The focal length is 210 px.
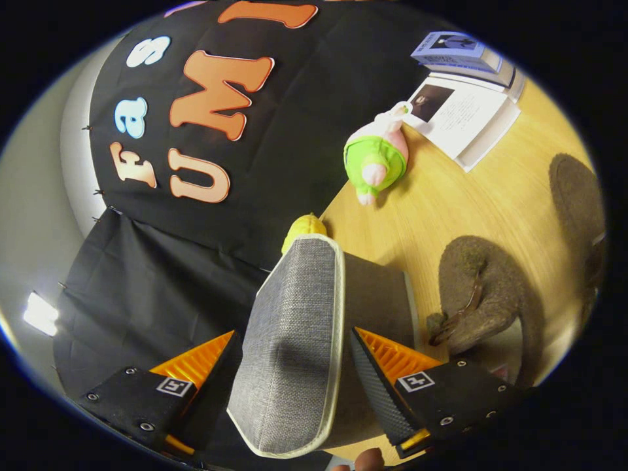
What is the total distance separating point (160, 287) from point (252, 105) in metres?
1.01

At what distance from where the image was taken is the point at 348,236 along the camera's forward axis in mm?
502

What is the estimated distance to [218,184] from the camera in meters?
0.78

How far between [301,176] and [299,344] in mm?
681

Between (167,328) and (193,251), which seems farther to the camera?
(193,251)

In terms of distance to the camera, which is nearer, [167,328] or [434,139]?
[434,139]

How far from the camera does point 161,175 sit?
0.74 meters

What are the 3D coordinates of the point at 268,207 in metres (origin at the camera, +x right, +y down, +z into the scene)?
(-0.186, -0.133, 0.867)

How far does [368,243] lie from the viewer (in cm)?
41.0

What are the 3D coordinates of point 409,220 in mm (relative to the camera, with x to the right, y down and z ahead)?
(154, -28, 321)

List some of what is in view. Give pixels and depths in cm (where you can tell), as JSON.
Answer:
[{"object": "wooden table", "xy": [485, 203]}, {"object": "grey fabric lid", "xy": [288, 347], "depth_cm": 14.1}]

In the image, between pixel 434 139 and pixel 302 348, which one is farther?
pixel 434 139

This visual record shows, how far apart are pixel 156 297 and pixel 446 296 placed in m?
1.15

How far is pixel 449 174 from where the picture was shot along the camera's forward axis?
260 millimetres

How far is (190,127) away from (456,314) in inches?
34.74

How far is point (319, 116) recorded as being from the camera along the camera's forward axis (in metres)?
0.55

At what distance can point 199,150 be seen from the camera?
0.66 meters

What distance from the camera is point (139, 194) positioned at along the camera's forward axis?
83.2 cm
